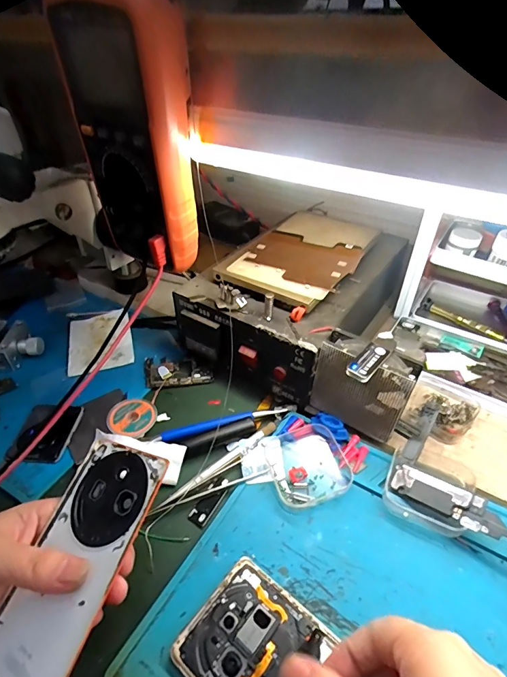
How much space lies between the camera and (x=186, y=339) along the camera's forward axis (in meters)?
0.414

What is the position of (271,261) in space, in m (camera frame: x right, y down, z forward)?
(0.019, -0.081, 0.414)

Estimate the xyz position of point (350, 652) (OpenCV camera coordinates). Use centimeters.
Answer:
(5.1, 16.5, 19.8)

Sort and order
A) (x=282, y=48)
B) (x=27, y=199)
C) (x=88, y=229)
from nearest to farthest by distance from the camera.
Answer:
(x=27, y=199) → (x=282, y=48) → (x=88, y=229)

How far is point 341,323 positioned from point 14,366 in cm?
35.7

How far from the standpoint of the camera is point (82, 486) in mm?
257

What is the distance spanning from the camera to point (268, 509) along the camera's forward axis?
30.5cm

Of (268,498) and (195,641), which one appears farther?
(268,498)

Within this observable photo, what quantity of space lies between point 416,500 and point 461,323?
26.1cm

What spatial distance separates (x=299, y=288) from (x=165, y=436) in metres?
0.189

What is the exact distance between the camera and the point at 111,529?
22.8 cm

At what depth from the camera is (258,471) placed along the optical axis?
32.8 centimetres

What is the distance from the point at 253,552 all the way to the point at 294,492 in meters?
0.057

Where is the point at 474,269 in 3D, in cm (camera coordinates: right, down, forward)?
(24.5, -7.6, 44.1)

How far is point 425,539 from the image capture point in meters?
0.292

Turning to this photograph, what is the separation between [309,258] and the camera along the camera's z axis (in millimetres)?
414

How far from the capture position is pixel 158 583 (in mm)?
266

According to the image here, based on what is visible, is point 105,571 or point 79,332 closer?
point 105,571

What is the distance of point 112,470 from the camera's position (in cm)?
25.9

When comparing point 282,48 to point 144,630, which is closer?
point 144,630

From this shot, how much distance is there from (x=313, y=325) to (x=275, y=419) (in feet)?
0.321

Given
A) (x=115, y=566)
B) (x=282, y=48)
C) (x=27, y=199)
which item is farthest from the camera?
(x=282, y=48)

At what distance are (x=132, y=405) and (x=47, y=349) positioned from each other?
147 millimetres
